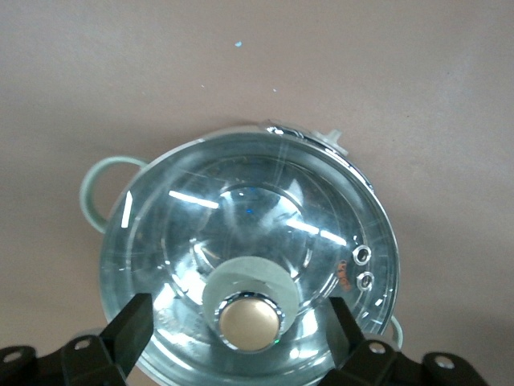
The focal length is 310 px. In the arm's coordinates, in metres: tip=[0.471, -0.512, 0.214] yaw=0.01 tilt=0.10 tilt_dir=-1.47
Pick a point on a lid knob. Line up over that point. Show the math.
Lid knob: at (250, 320)
Where the gripper would land: (243, 280)
Error right in the picture ≈ 0.005 m
Error up in the picture ≈ -0.020 m
Picture right, in the arm's axes = (cos(yaw), sin(yaw)) = (cos(0.01), sin(0.01)) = (1.000, 0.010)
Picture up, in the arm's axes = (-sin(yaw), cos(yaw)) = (-0.010, 1.000)
Move = error right * picture right + error up * picture up = 0.005 * (1.000, 0.010) + (-0.020) * (-0.010, 1.000) = (0.005, -0.020) m
New position = tip + move = (0.471, -0.512) + (0.005, -0.020) = (0.476, -0.532) m
Distance to move = sqrt(0.005^2 + (-0.020)^2) = 0.021 m
Lined up to begin with (within 0.02 m)? 0.021 >= 0.02, so no
